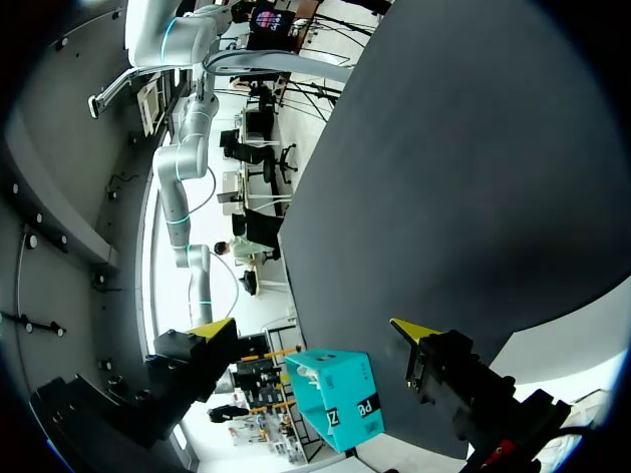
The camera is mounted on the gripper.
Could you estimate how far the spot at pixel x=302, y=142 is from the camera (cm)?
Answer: 287.0
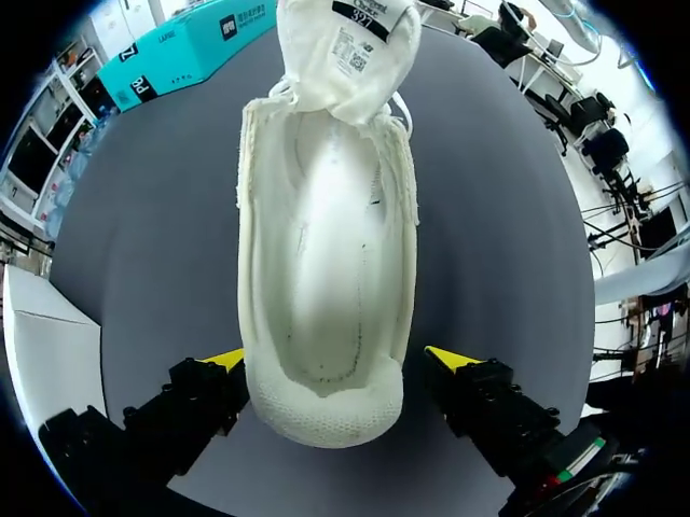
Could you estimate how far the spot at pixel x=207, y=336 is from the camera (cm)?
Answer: 15.4
